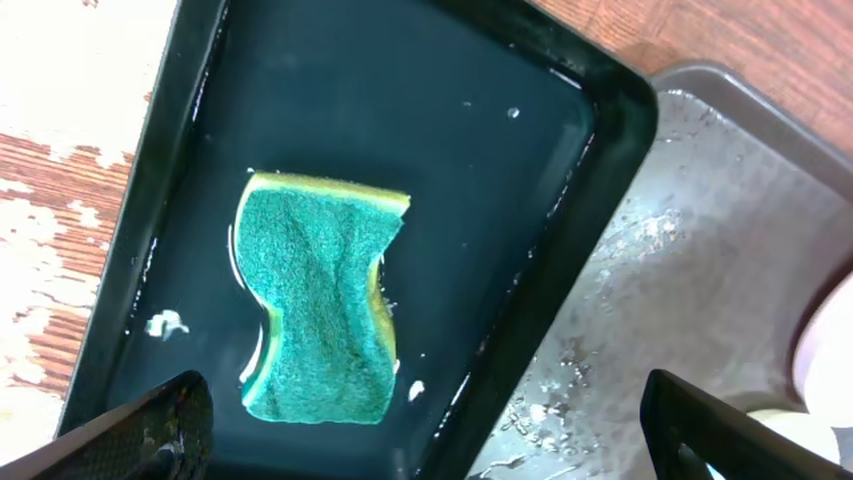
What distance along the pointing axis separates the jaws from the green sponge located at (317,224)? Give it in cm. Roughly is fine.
Still 9 cm.
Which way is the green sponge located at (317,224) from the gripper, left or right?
Left, judging by the image.
